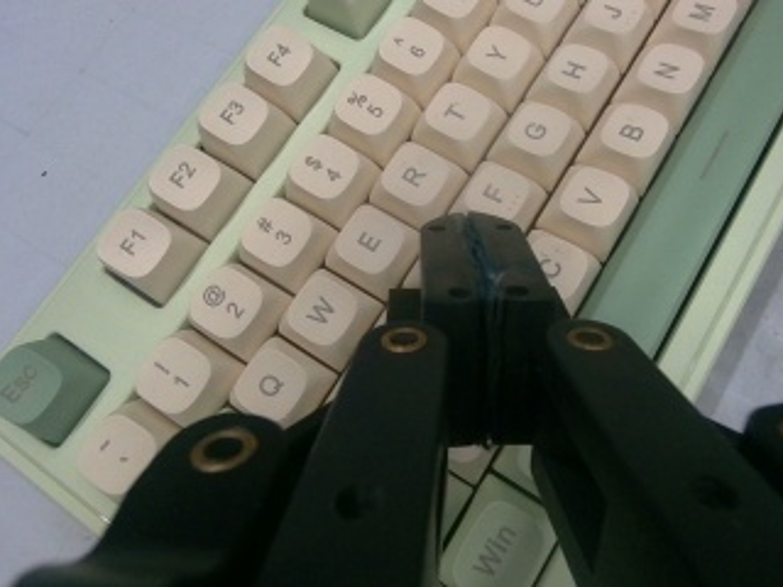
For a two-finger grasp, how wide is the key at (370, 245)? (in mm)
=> 17
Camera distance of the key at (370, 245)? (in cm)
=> 11.9
